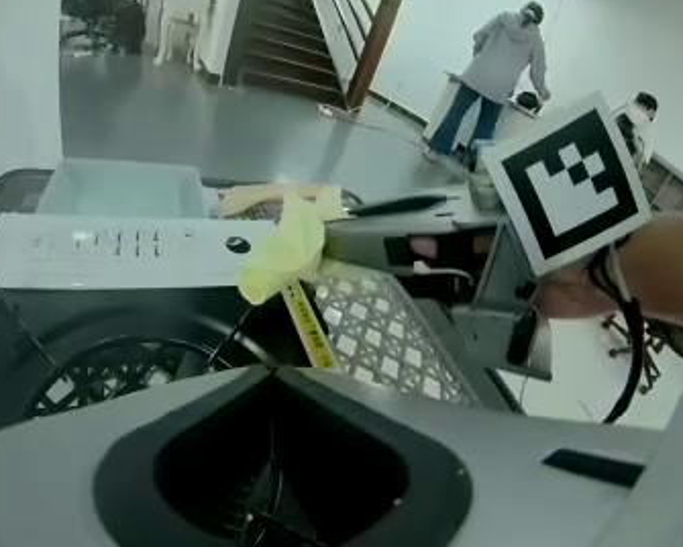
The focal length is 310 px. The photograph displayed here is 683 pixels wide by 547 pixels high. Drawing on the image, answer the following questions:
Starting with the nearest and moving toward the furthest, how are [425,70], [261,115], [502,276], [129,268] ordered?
[502,276]
[129,268]
[261,115]
[425,70]

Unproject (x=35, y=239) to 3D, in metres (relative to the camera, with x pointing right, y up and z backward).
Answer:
(-0.223, 0.015, -0.158)

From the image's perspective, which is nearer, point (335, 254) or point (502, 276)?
point (502, 276)

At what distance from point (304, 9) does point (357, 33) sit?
896 mm

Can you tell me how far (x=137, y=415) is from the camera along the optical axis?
64mm

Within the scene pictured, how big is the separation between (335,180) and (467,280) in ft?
5.658

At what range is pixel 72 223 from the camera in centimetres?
18.4

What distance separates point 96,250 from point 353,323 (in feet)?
0.958

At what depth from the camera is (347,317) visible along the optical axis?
39.0 cm

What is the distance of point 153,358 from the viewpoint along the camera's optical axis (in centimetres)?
16.0

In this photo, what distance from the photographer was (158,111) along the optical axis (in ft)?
5.345

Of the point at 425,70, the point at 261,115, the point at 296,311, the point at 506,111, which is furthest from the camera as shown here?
the point at 425,70

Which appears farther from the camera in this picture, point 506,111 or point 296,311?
point 506,111

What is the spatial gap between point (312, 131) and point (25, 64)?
80.17 inches

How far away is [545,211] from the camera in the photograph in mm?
136

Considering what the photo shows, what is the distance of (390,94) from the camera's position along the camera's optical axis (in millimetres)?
3607

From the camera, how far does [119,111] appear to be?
4.809ft

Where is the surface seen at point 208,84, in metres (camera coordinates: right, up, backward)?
(-1.093, 1.619, -2.146)

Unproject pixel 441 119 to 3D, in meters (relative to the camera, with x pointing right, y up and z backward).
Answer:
(1.078, 1.512, -2.915)

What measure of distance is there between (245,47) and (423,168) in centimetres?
182.9

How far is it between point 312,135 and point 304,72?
1.112 metres

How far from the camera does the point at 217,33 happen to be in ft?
6.111
